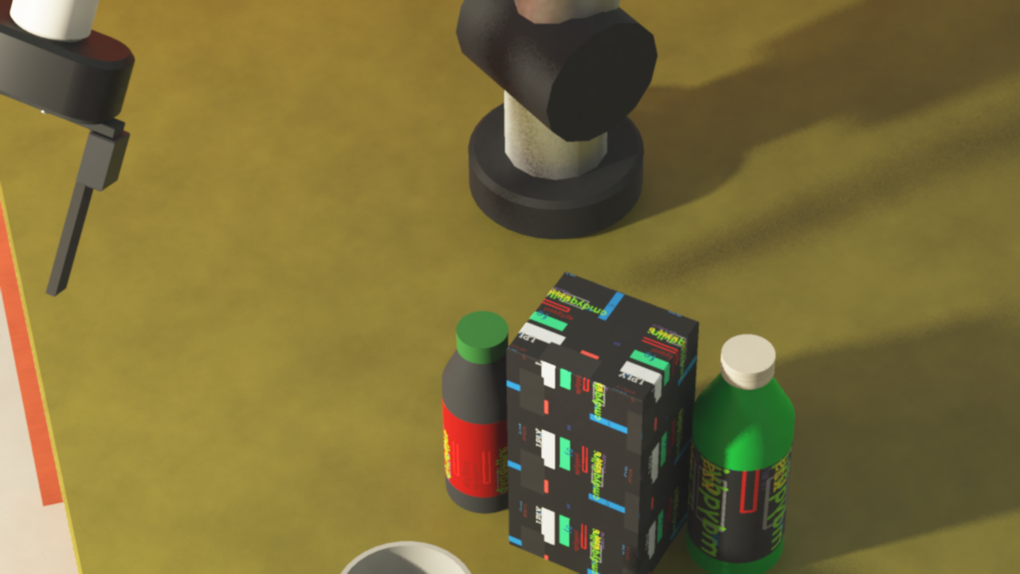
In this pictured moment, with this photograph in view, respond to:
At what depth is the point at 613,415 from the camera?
5.050 feet

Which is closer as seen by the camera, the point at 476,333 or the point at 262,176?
the point at 476,333

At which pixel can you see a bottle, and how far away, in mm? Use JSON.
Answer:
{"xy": [740, 463], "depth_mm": 1575}

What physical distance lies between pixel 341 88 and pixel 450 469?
1.279 ft

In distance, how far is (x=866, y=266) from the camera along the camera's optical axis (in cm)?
183.1

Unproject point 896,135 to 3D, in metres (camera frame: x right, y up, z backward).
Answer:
(0.266, 0.104, -1.922)

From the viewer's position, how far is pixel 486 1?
1788mm

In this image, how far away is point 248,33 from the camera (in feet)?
6.579

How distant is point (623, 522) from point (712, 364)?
203 mm

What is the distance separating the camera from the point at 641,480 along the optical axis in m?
1.566

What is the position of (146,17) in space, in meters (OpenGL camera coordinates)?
(-0.262, 0.194, -2.018)

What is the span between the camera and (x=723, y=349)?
1.555 m

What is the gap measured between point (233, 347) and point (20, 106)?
286 millimetres

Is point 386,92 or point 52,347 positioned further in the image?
point 386,92

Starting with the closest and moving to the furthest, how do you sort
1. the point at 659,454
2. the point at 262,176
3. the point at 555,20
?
the point at 659,454
the point at 555,20
the point at 262,176

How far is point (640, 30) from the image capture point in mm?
1769

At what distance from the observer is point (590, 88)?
1.772m

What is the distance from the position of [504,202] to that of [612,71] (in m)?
0.124
